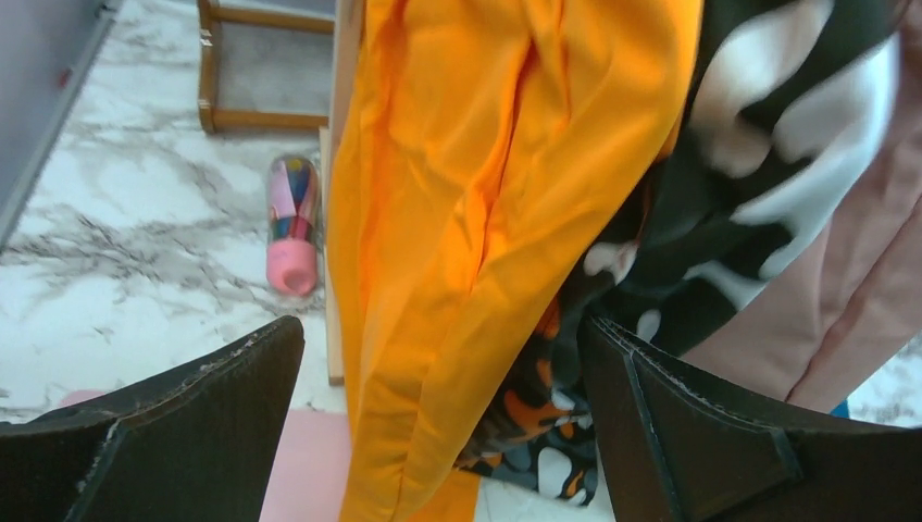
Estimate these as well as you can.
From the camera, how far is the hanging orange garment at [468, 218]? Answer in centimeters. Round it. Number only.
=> 15
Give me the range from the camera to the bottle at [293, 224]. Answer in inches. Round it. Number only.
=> 16
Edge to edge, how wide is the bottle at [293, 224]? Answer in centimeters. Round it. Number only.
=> 4
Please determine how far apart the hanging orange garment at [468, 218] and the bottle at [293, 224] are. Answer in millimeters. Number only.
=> 306
